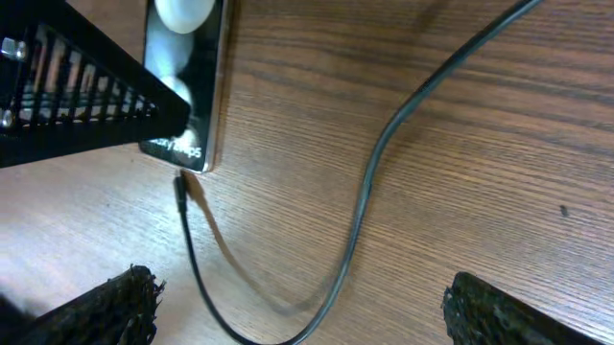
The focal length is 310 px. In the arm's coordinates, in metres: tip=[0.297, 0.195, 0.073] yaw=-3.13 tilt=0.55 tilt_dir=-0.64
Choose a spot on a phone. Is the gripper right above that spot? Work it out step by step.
Phone: at (197, 115)
Going straight down, the gripper lands at: (371, 221)
Gap right in the image ≈ -0.116 m
Gap up in the image ≈ 0.060 m
Image right, in the arm's axes = (cos(yaw), sin(yaw)) = (cos(-3.13), sin(-3.13)) = (-1.000, -0.012)
Image up, in the arm's axes = (-sin(yaw), cos(yaw)) = (0.012, -1.000)
Move = gap right * image right + gap up * image up = -0.116 * (-1.000, -0.012) + 0.060 * (0.012, -1.000) = (0.117, -0.059) m
Target = tip + move = (0.297, 0.195) + (0.117, -0.059) = (0.414, 0.136) m
Distance to move = sqrt(0.117^2 + (-0.059)^2) = 0.131 m
Lined up (within 0.02 m)? 0.131 >= 0.02, so no
